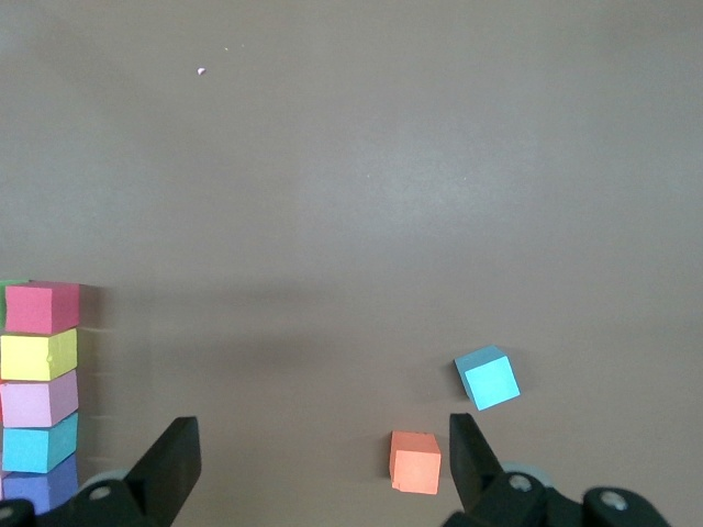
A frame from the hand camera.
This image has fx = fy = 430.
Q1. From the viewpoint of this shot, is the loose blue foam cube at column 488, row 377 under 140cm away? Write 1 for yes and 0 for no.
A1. 1

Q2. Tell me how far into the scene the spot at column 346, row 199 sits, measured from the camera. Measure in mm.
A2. 599mm.

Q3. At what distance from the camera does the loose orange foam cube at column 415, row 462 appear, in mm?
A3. 581mm.

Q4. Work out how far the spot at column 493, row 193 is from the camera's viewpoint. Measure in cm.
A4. 60.2cm.

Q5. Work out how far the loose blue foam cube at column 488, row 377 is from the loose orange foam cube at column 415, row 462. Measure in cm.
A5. 15.4cm.

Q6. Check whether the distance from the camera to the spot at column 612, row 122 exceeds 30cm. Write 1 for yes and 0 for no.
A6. 1

